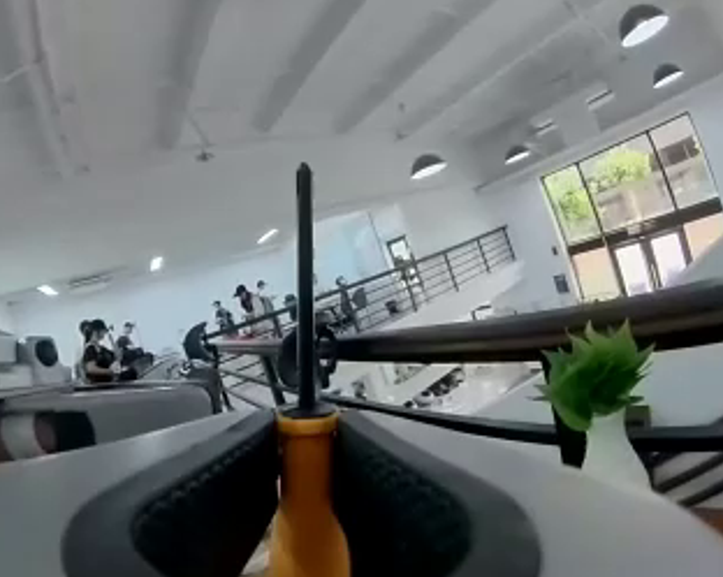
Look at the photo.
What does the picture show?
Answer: A tilted view of a bright indoor space with railings, people in the background and a large window, with an orange-handled tool held between dark gripper fingers up close.
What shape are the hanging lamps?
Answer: They are dome-shaped.
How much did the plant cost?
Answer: The photo can't tell.
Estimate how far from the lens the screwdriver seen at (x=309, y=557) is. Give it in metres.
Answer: 0.11
